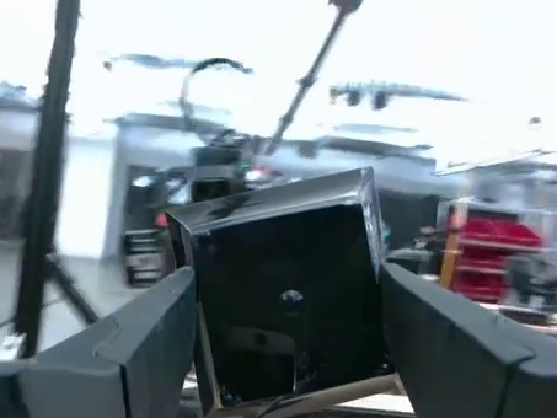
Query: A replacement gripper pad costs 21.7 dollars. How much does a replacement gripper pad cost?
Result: A replacement gripper pad costs 21.7 dollars.
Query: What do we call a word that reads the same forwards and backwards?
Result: It is called a palindrome.
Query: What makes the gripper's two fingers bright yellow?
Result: They're grey, not yellow.
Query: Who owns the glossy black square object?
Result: Can't tell from the photo.
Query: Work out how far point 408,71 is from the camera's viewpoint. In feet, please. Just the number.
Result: 12.2
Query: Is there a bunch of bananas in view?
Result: No, there are no bananas in view.
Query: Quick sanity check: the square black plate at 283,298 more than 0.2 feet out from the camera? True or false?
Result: True.
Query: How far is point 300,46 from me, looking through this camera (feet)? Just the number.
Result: 11.9
